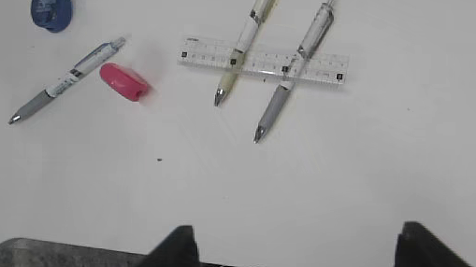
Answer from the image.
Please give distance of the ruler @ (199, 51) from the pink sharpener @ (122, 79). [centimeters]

7.3 centimeters

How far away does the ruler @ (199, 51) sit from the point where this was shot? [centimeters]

43.0 centimeters

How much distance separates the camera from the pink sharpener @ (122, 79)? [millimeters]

419 millimeters

